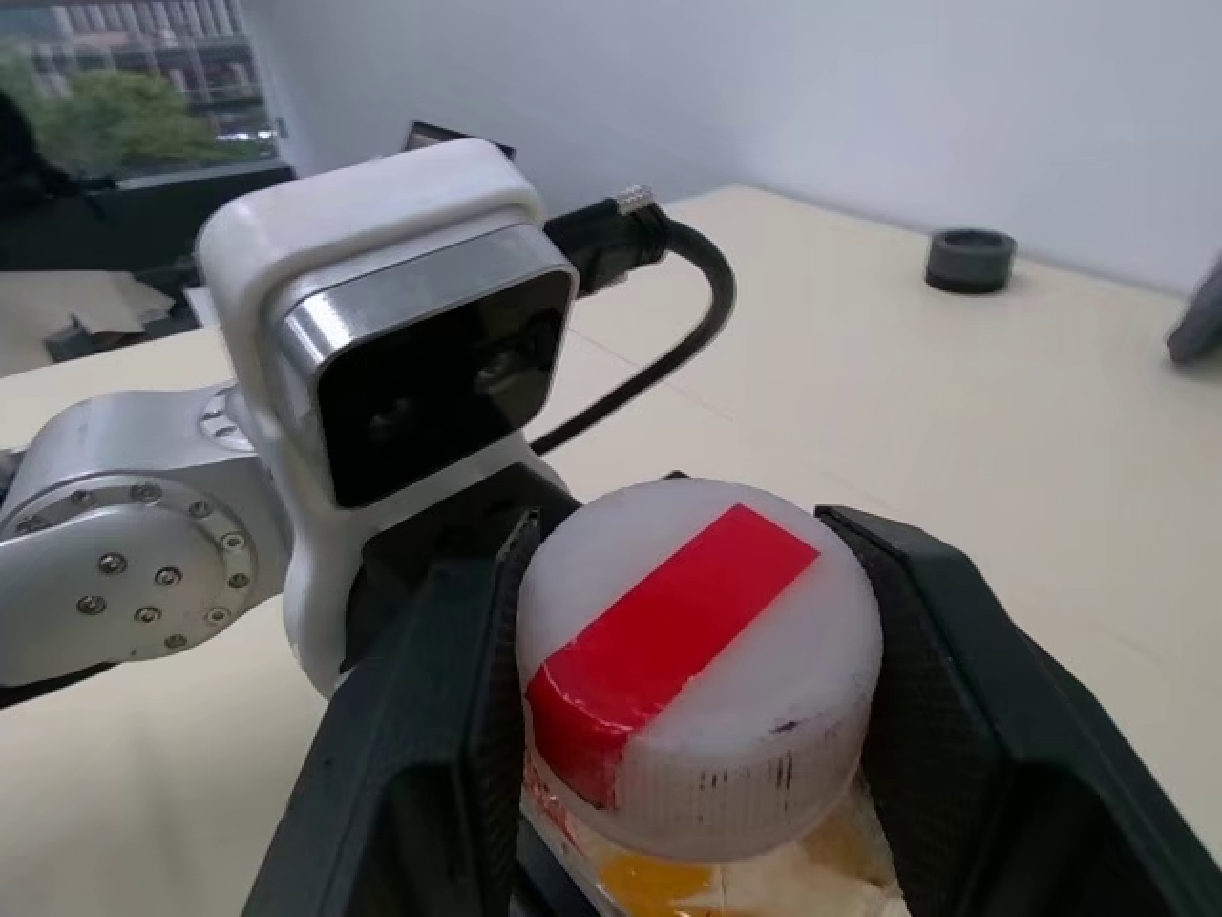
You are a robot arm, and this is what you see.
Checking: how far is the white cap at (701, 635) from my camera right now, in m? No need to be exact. 0.07 metres, roughly.
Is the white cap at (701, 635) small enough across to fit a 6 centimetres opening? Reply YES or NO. YES
